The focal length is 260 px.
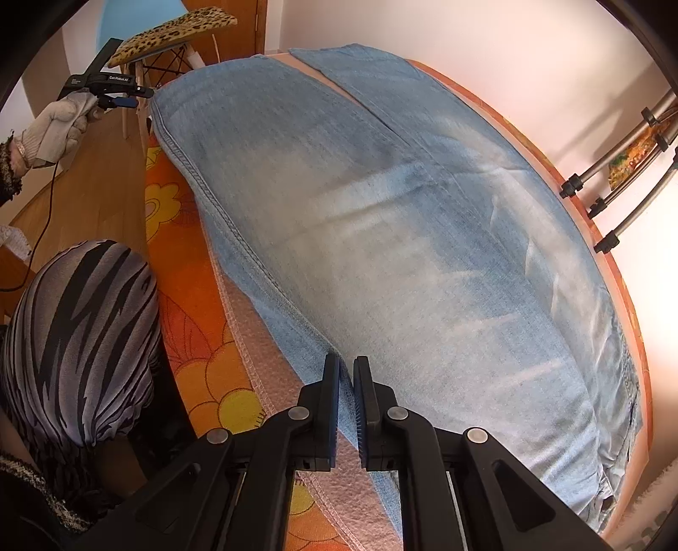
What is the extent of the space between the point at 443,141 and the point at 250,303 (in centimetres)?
27.4

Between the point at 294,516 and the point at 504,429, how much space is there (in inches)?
6.10

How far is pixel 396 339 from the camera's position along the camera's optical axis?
6.44 inches

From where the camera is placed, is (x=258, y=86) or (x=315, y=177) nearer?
(x=315, y=177)

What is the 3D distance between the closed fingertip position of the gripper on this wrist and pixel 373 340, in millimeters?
39

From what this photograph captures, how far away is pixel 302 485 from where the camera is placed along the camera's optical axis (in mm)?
124

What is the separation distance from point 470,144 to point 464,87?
374mm

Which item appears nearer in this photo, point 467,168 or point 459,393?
point 459,393

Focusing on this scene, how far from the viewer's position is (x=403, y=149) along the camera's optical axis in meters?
0.241

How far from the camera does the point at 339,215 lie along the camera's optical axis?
0.630ft

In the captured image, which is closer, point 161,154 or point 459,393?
point 459,393

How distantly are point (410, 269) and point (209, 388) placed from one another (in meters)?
0.158

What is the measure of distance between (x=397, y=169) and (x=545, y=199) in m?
0.227

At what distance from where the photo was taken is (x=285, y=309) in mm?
160

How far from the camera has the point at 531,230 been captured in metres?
0.239

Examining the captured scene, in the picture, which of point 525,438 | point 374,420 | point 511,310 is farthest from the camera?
point 511,310

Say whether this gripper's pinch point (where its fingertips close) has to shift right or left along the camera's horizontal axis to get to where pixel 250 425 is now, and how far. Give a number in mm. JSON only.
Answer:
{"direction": "left", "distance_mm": 54}

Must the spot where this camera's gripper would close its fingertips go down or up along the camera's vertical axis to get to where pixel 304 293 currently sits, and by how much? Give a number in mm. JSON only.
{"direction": "up", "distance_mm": 36}

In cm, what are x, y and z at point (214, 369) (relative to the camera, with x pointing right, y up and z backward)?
(-7.7, -4.7, -14.3)

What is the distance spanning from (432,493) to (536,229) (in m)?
0.315

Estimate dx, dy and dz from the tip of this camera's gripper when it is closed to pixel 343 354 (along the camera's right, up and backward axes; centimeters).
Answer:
(0.1, -0.1, -2.7)

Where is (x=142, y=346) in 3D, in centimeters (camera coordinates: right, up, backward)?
(-12.1, -3.2, -12.5)

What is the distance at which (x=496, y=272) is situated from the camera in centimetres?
19.6

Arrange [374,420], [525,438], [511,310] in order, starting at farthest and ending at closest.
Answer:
[511,310], [525,438], [374,420]

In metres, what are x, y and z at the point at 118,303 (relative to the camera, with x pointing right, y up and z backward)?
(-0.127, -0.006, -0.110)

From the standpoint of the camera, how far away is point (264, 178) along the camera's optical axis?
20.0 cm

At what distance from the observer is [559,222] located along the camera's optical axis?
0.825ft
